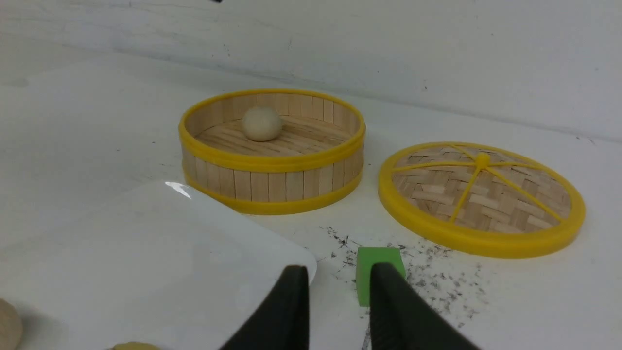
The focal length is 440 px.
Measured from the camera, the closer of the spot at pixel (457, 177) and the spot at pixel (45, 137) is the spot at pixel (457, 177).
In this photo, of the spot at pixel (114, 332) and the spot at pixel (178, 85), the one closer to the camera is the spot at pixel (114, 332).
Going straight from the spot at pixel (457, 177) to the spot at pixel (512, 197) covers 6 centimeters.
The z-distance from the camera to the spot at pixel (202, 161) is 46 centimeters.
